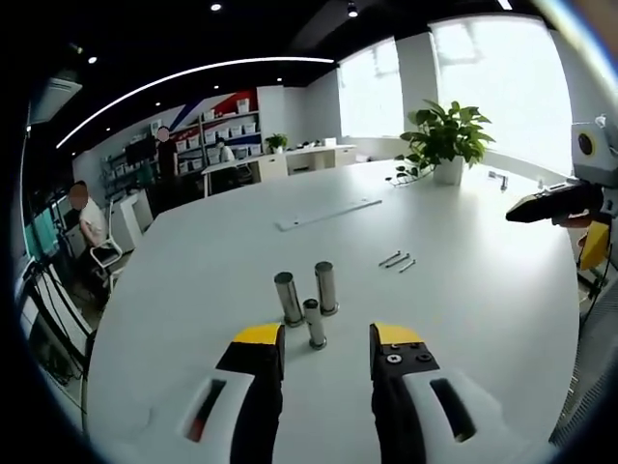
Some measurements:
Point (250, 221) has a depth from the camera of 0.508 m.
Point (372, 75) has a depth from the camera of 2.833 m.
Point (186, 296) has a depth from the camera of 0.264 m.
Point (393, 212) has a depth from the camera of 0.489 m.
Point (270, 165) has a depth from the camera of 2.777 m.
